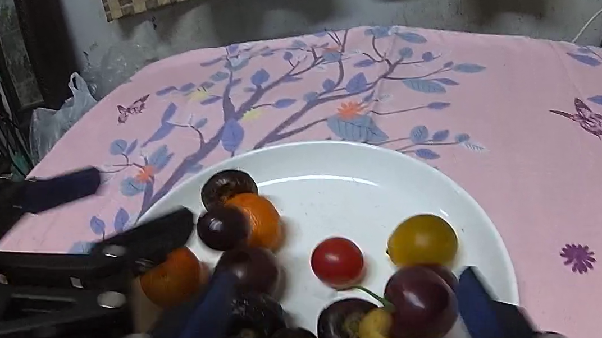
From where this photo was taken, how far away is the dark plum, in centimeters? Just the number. 15
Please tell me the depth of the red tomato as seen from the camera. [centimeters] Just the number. 19
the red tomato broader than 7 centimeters No.
